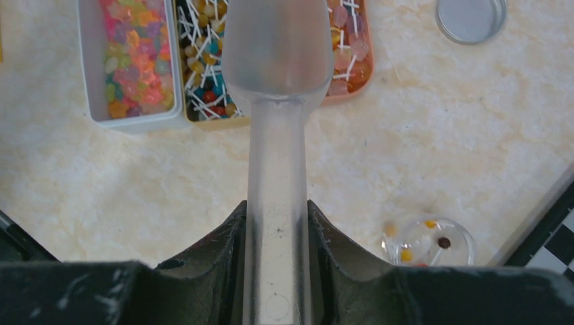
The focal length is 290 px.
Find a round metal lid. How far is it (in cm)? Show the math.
Pixel: (469, 18)
Edges: (437, 22), (503, 22)
Size in the image = 503 - 437 = 66 px
Real size ~ 8.3 cm
Depth = focal length * real size / size in the image = 290 * 8.3 / 66 = 36.5 cm
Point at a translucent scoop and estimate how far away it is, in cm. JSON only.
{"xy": [277, 53], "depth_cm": 14.1}
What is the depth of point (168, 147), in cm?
37.2
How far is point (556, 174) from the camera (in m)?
0.365
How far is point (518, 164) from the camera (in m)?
0.366
